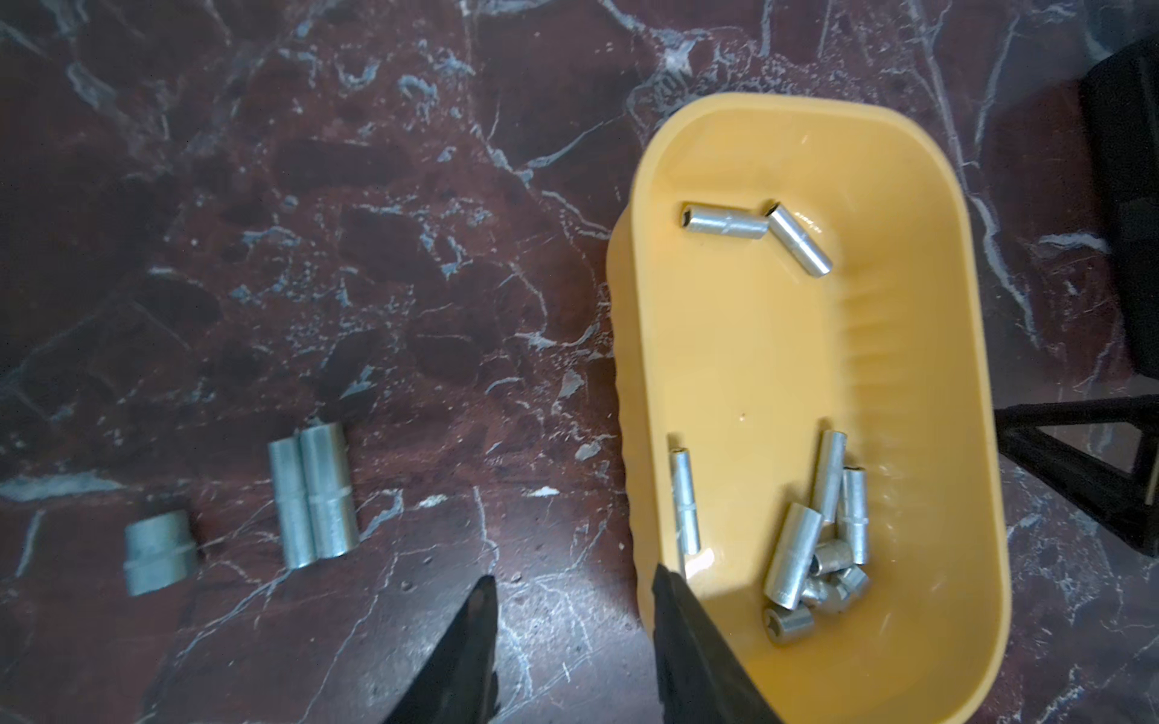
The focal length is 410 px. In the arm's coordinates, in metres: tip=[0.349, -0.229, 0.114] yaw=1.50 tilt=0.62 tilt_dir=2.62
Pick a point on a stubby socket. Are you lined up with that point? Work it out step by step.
Stubby socket: at (160, 551)
Going straight down, the gripper lands at: (515, 493)
Gap right in the picture ≈ -0.125 m
Gap up in the picture ≈ -0.007 m
Picture right, in the arm's axes = (cos(yaw), sin(yaw)) = (cos(1.50), sin(1.50)) = (0.071, 0.997)
Picture up, in the arm's axes = (-sin(yaw), cos(yaw)) = (-0.997, 0.071)
Move = gap right × picture right + gap up × picture up = -0.125 × (0.071, 0.997) + (-0.007) × (-0.997, 0.071) = (-0.002, -0.125) m
Goal = tip + move = (0.349, -0.229) + (-0.002, -0.125) = (0.347, -0.354) m
Length of the move = √((-0.002)² + (-0.125)²) = 0.125 m
Lined up (within 0.02 m)? 0.125 ≥ 0.02, so no
